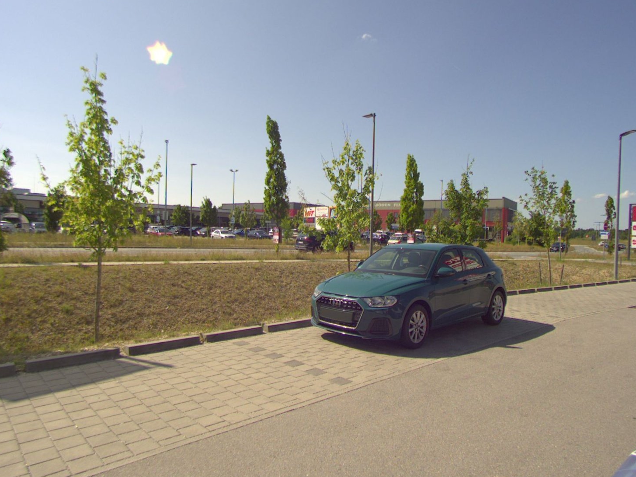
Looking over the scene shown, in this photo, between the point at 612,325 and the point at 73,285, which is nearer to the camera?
the point at 612,325

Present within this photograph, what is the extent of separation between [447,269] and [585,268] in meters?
23.9

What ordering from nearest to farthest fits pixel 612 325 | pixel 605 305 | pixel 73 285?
pixel 612 325
pixel 605 305
pixel 73 285

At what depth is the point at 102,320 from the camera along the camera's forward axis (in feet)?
35.6

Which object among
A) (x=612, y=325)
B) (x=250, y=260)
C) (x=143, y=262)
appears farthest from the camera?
(x=250, y=260)

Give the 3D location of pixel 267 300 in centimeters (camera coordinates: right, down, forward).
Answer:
(-175, 202, 1477)

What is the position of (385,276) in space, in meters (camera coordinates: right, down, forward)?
(0.98, 0.54, 6.42)

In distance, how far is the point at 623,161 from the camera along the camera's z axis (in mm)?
18695

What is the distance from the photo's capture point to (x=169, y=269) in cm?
1439

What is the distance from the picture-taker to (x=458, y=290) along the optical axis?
6865mm

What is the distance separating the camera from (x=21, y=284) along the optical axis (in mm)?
10734

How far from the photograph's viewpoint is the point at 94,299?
1135 cm

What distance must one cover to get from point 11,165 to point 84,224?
908 centimetres

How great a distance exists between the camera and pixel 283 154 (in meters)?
23.1

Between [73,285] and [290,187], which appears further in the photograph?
[290,187]

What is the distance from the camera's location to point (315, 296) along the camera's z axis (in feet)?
22.2

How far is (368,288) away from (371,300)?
15 cm

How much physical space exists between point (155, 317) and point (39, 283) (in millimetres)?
3095

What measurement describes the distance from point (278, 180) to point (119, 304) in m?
12.5

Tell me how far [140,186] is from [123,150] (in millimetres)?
880

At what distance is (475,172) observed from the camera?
1892 cm

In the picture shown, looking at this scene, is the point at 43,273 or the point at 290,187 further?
the point at 290,187

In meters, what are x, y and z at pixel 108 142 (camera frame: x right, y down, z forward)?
(-4.54, -2.00, 9.20)
